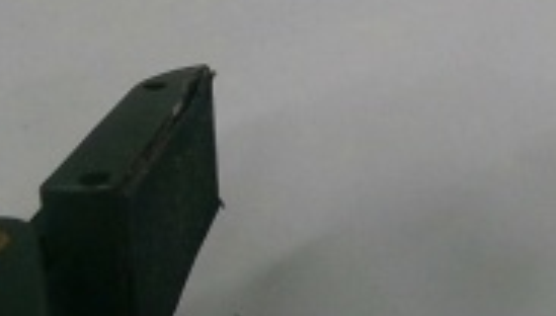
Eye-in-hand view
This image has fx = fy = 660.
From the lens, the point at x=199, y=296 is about 12.0 cm away.
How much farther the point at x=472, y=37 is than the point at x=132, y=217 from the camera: 7.8 cm.
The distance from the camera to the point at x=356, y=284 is 11.9 cm.
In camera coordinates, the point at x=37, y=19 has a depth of 15.9 cm.
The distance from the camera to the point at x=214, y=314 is 11.8 cm.
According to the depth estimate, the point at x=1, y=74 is 15.1 cm from the camera.
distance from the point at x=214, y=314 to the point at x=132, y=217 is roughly 5.4 cm
